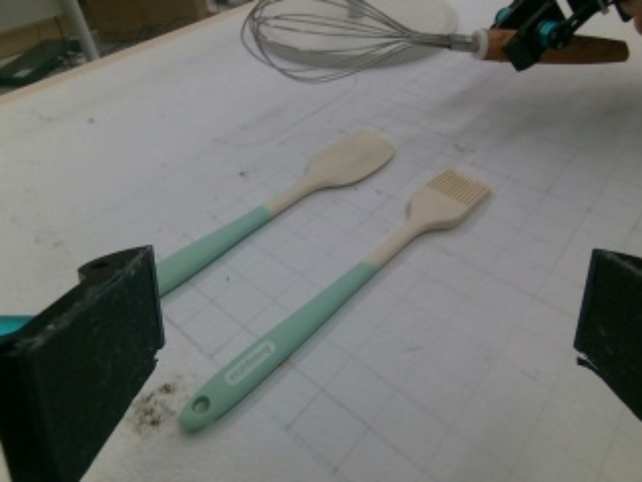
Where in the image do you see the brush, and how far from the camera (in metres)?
(342,292), 0.207 metres

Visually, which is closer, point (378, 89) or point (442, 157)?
point (442, 157)

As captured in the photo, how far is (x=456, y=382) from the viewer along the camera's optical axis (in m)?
0.176

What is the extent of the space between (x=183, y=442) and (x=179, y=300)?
70mm

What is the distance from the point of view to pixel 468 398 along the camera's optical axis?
171 mm

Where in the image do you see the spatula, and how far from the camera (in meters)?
(275, 207), 0.254 meters

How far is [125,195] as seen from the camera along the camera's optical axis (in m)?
0.275

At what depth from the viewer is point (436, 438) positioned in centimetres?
16.1

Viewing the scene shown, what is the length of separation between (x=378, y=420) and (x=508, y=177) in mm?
176

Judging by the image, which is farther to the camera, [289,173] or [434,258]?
[289,173]

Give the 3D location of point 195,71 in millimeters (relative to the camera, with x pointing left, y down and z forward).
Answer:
(116, -157, 404)

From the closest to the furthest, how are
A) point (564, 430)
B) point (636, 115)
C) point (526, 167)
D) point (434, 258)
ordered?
1. point (564, 430)
2. point (434, 258)
3. point (526, 167)
4. point (636, 115)

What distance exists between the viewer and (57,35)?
1965 millimetres

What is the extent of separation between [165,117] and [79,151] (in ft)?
0.223

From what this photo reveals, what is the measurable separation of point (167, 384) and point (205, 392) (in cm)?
2.2

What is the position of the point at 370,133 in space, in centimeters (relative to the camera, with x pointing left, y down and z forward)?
(-3.5, -7.6, 30.7)

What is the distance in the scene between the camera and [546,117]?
1.038ft

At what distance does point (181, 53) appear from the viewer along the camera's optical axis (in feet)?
1.430

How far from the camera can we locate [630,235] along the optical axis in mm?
229
